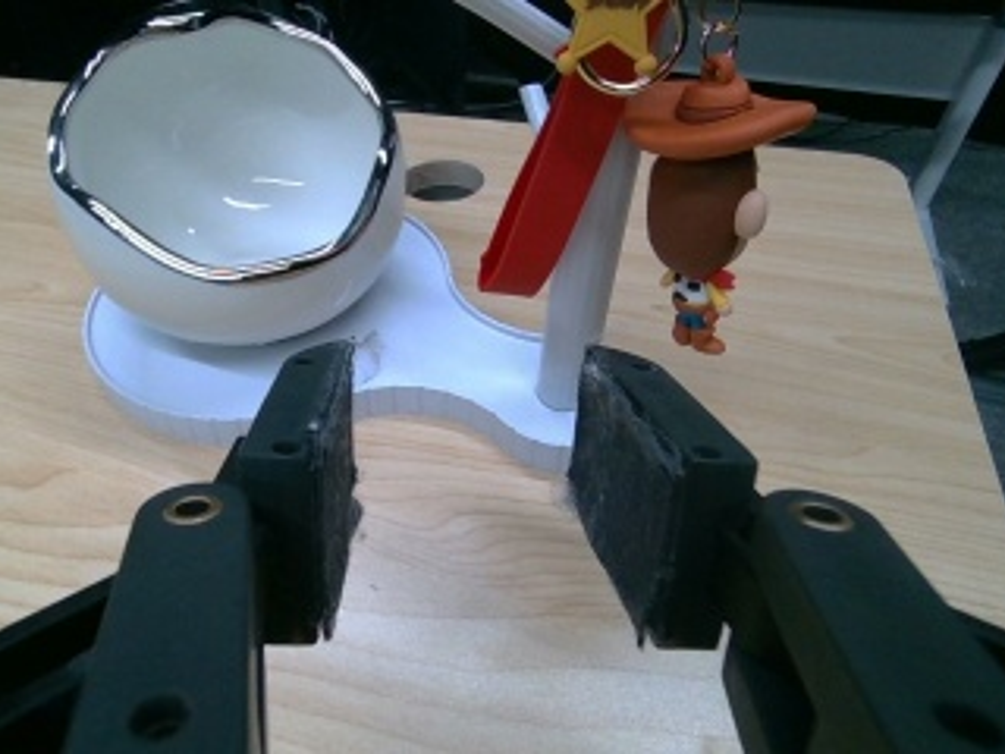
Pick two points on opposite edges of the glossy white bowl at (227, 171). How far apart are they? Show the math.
True size ≈ 12.9 cm
Edges: (88, 269), (370, 81)
Size in the image = √((370 − 88)² + (269 − 81)²) = 339 px
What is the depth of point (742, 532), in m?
0.075
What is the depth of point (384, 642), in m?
0.207
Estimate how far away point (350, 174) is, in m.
0.289
